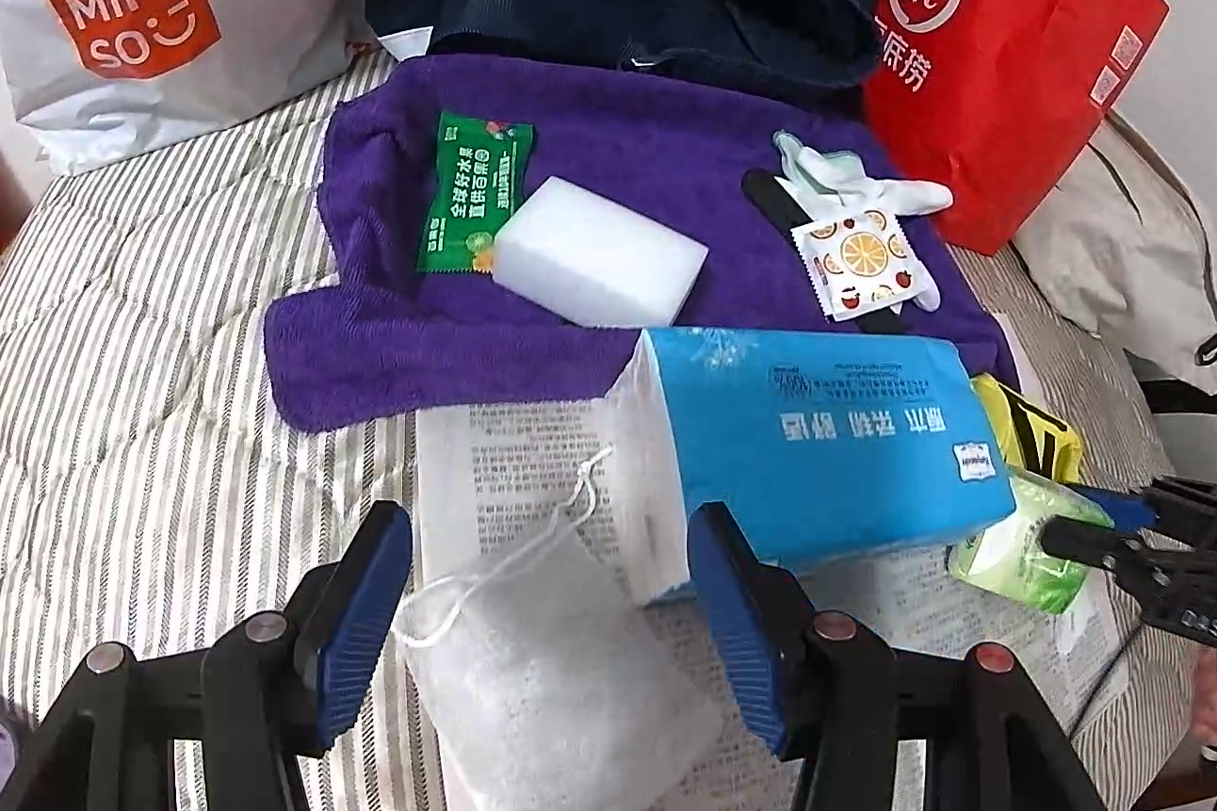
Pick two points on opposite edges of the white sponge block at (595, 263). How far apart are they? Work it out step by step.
Actual span ≈ 8.0 cm
Endpoints: (506, 221), (682, 304)
Apparent span = √((682 − 506)² + (304 − 221)²) = 195 px
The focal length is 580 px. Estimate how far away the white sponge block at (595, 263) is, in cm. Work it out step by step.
Distance = focal length × actual span ÷ apparent span = 580 × 8.0 ÷ 195 = 23.8 cm
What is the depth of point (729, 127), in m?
0.35
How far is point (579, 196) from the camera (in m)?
0.25
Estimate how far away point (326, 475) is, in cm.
20.9
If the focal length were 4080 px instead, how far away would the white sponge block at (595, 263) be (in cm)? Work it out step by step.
Distance = focal length × actual span ÷ apparent span = 4080 × 8.0 ÷ 195 = 167.4 cm
